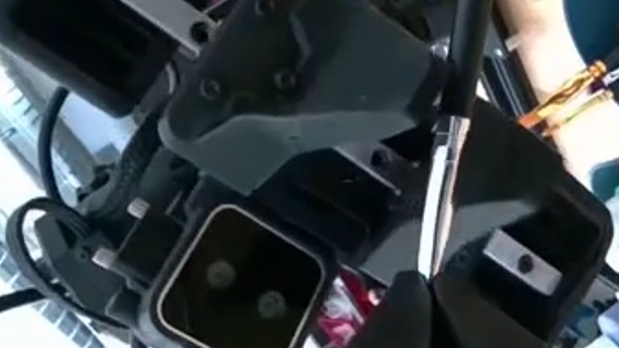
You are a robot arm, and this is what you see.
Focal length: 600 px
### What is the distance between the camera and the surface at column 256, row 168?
It's 15.7 cm away.

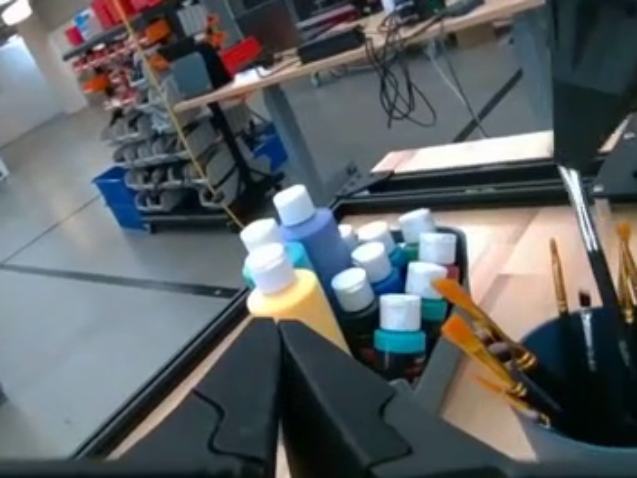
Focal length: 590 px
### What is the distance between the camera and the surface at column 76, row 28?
It's 327.0 cm away.

